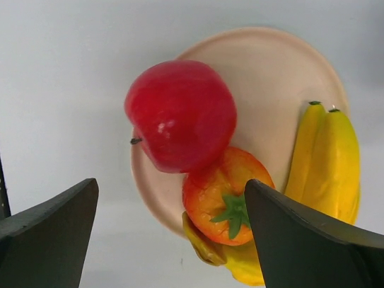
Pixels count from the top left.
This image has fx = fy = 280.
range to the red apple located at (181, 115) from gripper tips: 1.8 inches
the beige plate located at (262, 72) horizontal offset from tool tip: right 3.3 inches
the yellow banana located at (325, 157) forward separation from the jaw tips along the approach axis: 1.9 inches
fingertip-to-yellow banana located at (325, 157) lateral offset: right 4.8 inches
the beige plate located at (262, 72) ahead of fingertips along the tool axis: 5.0 inches
